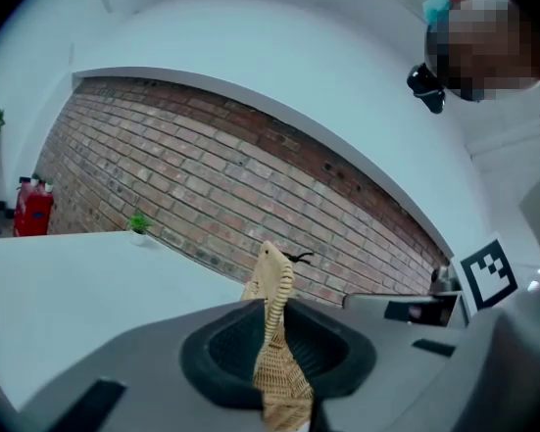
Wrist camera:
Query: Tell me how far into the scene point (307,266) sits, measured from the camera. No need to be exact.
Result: 58 centimeters
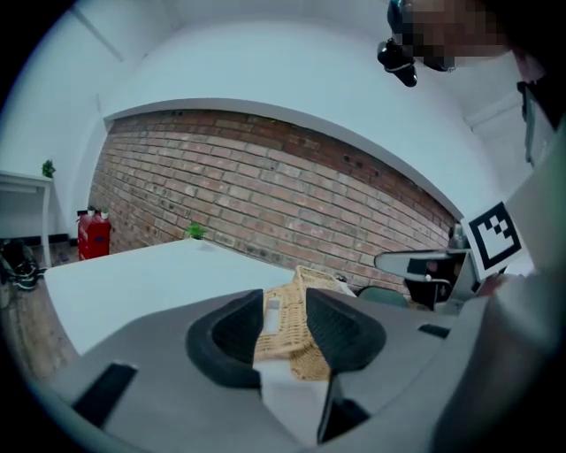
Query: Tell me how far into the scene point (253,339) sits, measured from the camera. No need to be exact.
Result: 8 centimeters
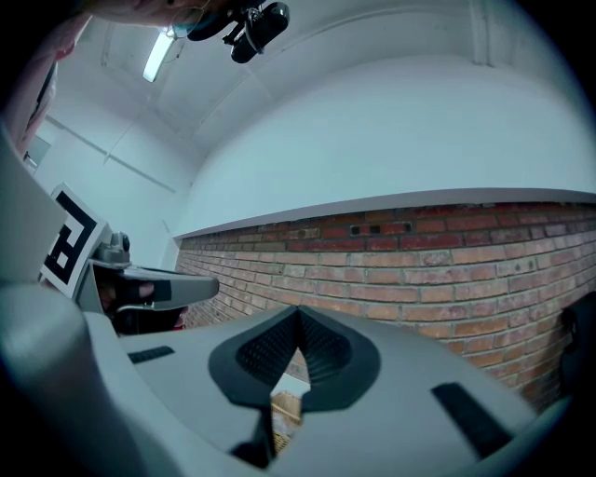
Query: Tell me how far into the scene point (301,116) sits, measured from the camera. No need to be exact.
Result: 80 centimeters
